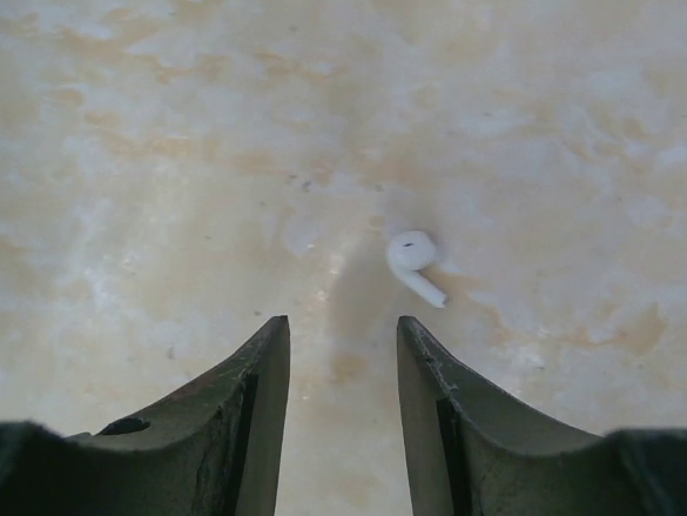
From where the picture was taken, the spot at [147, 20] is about 205 millimeters away.
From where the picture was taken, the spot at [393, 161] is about 196 millimeters away.
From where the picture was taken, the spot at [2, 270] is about 219 millimeters away.
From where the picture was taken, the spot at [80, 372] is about 216 millimeters away.
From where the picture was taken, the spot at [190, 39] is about 204 millimeters away.
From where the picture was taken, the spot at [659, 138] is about 183 millimeters away.
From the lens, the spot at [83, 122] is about 211 millimeters away.
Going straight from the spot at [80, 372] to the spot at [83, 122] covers 104 millimeters.
